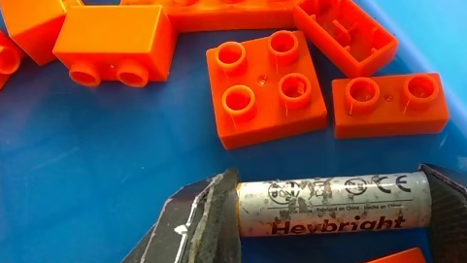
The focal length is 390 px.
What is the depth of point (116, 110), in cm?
11.9
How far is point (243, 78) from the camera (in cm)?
11.1
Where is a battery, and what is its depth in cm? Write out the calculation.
Position in the image: (373, 202)
Endpoints: (332, 177), (335, 232)
Apparent span = sqrt((335 - 332)^2 + (232 - 177)^2) = 55 px
Physical span ≈ 1.3 cm
Depth = focal length * physical span / apparent span = 390 * 1.3 / 55 = 9.2 cm
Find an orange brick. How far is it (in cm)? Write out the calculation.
Position in the image: (267, 98)
Endpoints: (212, 99), (316, 76)
Apparent span = sqrt((316 - 212)^2 + (99 - 76)^2) = 107 px
Physical span ≈ 3.0 cm
Depth = focal length * physical span / apparent span = 390 * 3.0 / 107 = 10.9 cm
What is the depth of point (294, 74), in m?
0.106
